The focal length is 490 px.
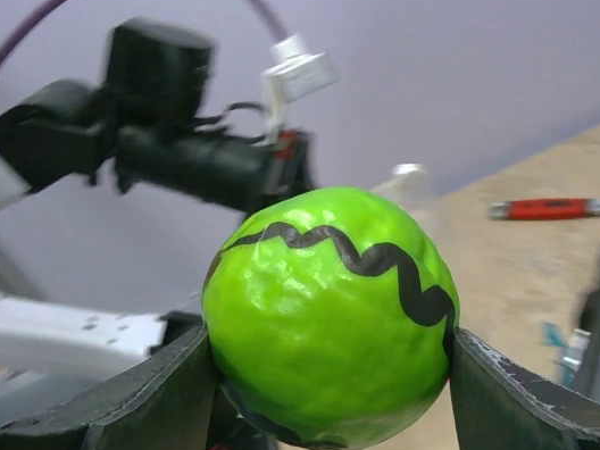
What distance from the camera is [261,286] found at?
0.404 ft

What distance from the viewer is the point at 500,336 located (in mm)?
521

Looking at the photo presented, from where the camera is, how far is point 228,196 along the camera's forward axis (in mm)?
376

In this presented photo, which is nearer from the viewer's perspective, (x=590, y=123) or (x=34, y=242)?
(x=34, y=242)

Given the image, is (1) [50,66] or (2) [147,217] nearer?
(1) [50,66]

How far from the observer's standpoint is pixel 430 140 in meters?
0.777

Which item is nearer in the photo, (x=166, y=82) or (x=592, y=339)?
(x=592, y=339)

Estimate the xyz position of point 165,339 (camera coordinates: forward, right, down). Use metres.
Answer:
(0.508, -0.134, 0.114)

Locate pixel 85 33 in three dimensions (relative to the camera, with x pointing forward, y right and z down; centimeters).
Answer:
(64.5, -27.2, -24.5)

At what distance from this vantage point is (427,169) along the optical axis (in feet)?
2.621

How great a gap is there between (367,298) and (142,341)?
0.421 metres

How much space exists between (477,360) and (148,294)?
0.775 meters

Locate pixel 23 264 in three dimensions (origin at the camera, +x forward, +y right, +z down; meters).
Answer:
(0.764, -0.408, 0.058)

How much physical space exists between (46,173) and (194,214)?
0.398 meters

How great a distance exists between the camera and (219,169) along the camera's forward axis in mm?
369

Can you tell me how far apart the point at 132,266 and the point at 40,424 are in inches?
29.74

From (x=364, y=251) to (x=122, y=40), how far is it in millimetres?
277

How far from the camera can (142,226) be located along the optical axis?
0.766m

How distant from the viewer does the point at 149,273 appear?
80.6 cm

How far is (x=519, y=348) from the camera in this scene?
1.641 feet

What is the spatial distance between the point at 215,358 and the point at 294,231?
3.8cm

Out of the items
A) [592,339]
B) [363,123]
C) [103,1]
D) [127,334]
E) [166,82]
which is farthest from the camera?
[363,123]

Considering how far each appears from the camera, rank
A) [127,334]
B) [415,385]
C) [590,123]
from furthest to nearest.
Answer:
1. [590,123]
2. [127,334]
3. [415,385]
